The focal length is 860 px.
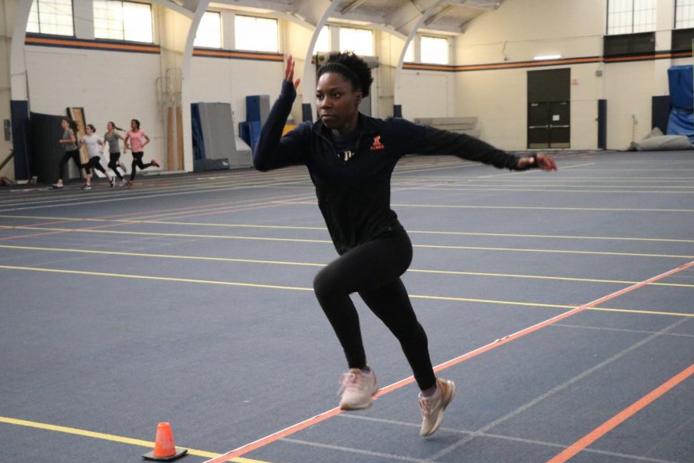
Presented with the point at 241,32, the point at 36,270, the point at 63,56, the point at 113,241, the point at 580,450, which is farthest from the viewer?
the point at 241,32

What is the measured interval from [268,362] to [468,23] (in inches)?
1547

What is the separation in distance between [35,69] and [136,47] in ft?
13.4

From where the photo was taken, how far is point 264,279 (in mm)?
8843

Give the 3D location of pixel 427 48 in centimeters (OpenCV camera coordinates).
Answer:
(394, -893, 4220)

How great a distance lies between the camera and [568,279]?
8395 millimetres

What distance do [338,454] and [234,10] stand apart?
2972cm

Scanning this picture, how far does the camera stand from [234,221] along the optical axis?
14.3 meters

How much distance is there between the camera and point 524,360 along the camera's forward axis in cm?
553

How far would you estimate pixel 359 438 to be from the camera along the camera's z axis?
419 centimetres

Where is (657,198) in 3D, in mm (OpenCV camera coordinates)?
(5793, -607, 16074)

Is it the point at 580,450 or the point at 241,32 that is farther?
the point at 241,32

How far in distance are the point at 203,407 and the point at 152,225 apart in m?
9.66

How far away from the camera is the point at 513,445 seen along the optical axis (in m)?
4.02

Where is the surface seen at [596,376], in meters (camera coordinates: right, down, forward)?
(1.48, 0.86, 5.10)

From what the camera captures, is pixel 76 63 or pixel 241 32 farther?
pixel 241 32

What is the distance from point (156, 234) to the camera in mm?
12753

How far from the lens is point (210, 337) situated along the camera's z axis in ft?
20.9

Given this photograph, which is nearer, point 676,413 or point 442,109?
point 676,413

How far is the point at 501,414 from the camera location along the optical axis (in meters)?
4.46

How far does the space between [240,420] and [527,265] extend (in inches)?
212

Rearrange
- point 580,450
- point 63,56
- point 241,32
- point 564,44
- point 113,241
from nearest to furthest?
point 580,450, point 113,241, point 63,56, point 241,32, point 564,44

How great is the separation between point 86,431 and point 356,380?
1.47m
